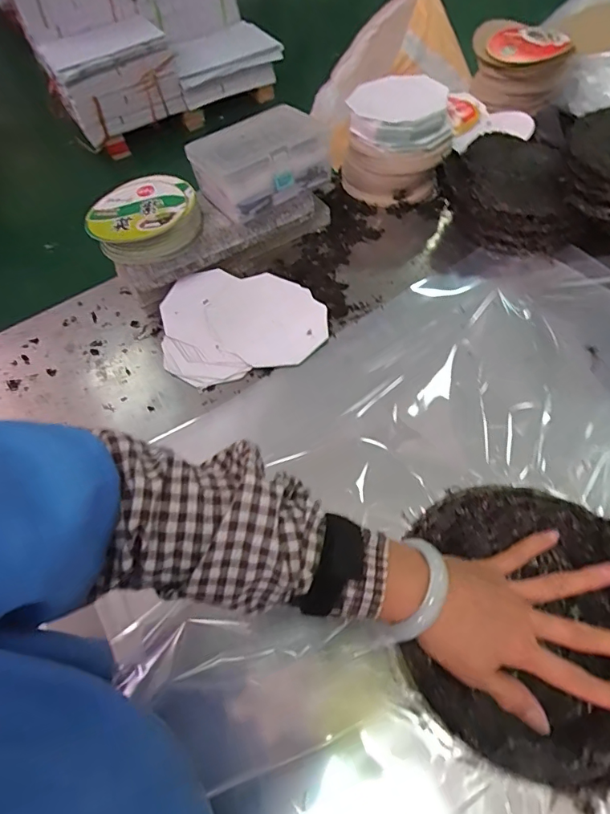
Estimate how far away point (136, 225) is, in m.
0.640
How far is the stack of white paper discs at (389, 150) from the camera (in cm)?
77.6
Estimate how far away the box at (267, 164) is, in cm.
67.8
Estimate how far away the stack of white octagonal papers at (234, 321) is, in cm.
66.1
